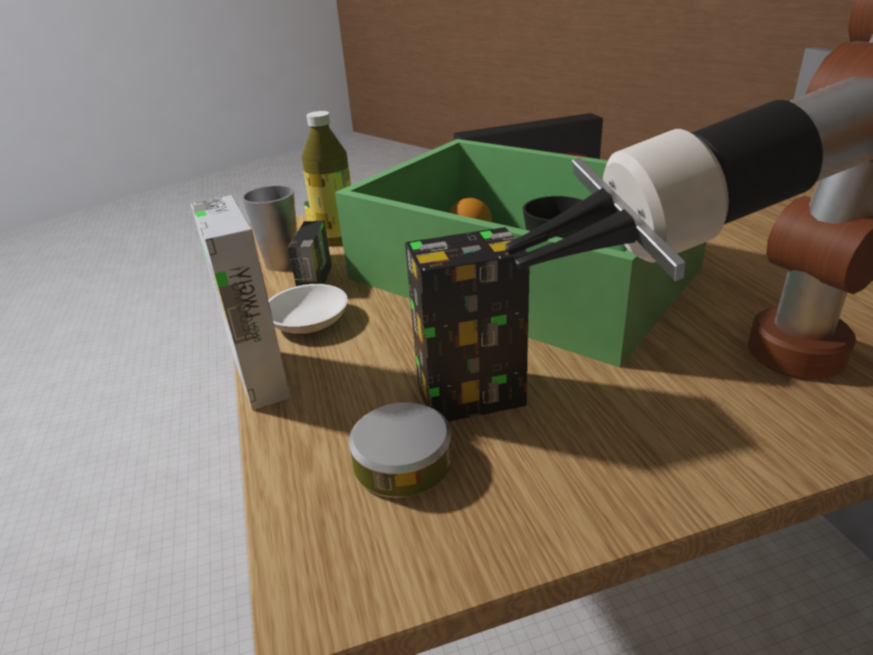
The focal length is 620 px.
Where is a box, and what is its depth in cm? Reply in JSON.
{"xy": [469, 322], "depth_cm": 52.1}
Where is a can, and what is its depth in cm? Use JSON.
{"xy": [401, 449], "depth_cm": 49.4}
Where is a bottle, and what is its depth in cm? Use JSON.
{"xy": [325, 174], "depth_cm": 86.4}
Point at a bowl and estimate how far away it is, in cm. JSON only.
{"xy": [307, 308], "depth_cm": 76.1}
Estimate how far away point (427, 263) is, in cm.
49.7
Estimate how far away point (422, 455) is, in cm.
48.7
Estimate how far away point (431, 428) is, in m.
0.51
